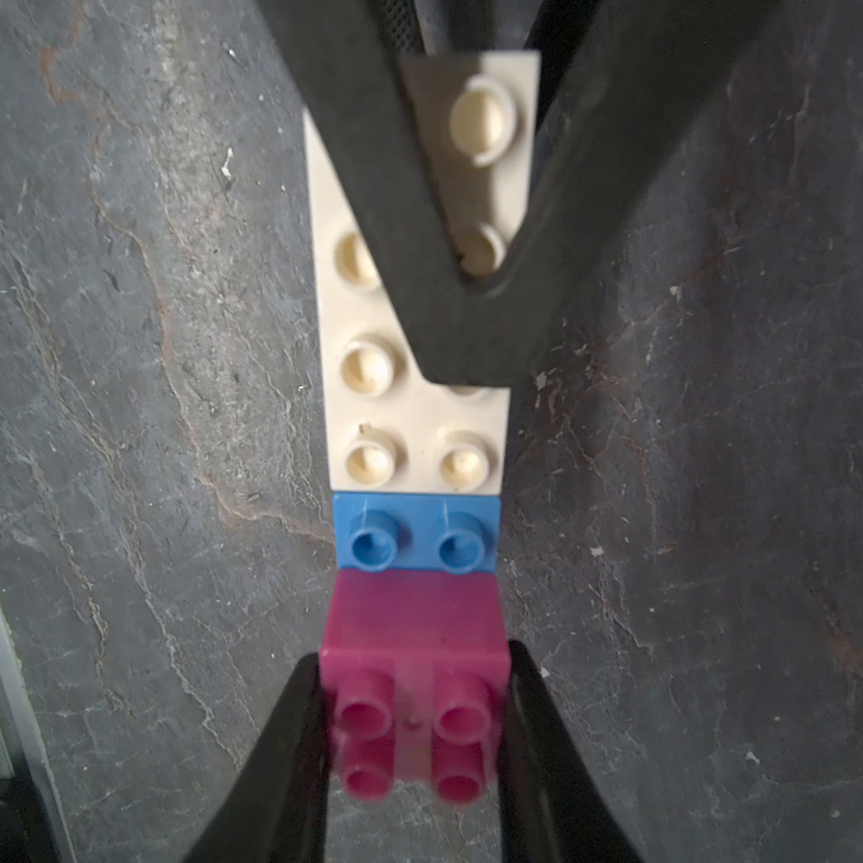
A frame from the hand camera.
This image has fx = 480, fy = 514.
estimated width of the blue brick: 14 mm
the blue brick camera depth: 92 mm
